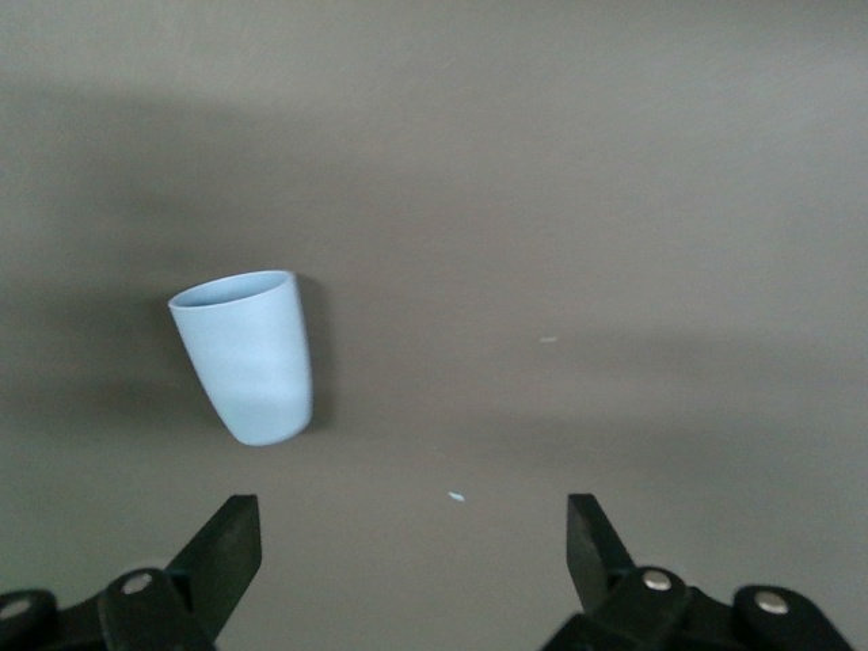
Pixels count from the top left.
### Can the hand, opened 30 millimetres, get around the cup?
No.

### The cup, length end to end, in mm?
123 millimetres.

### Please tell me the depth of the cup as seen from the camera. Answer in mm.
342 millimetres.

